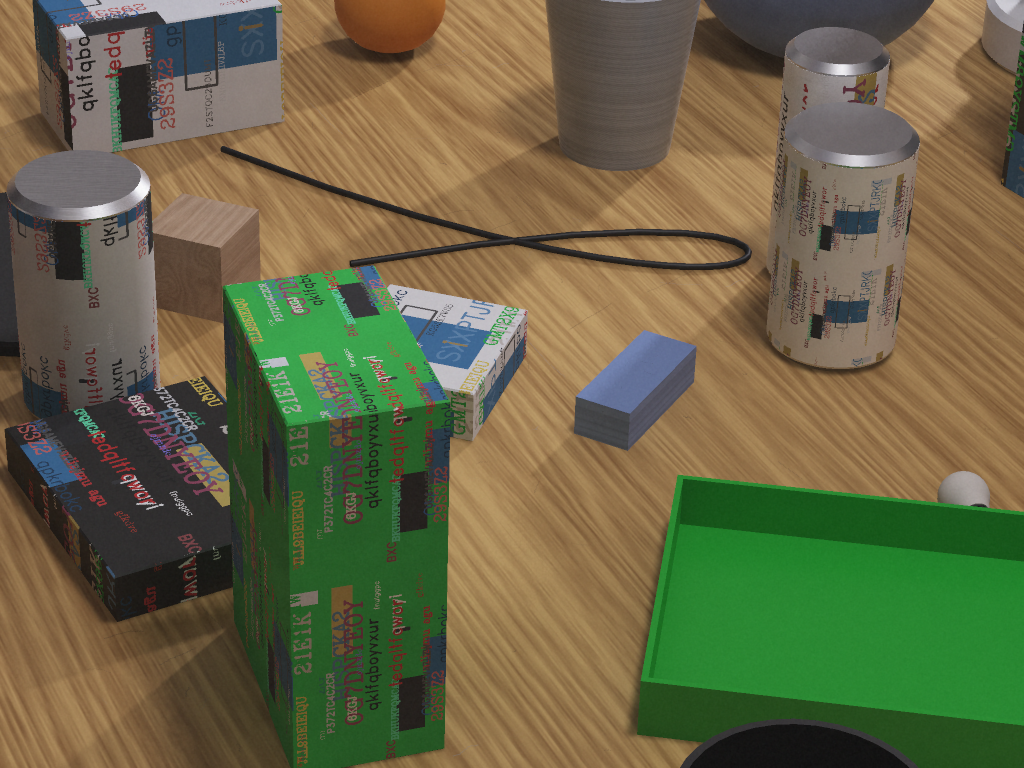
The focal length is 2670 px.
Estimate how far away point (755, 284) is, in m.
1.418
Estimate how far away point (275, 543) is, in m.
1.036
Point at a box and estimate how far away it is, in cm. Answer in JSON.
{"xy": [338, 515], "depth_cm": 101.0}
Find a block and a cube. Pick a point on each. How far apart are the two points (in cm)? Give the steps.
Block: at (634, 390), depth: about 128.5 cm
Cube: at (203, 254), depth: about 135.1 cm
Offset across the image: about 22.6 cm
Depth offset = 135.1 - 128.5 = 6.6 cm
Total distance = sqrt(offset across the image^2 + depth offset^2) = sqrt(22.6^2 + 6.6^2) = 23.5 cm
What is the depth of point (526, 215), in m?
1.476
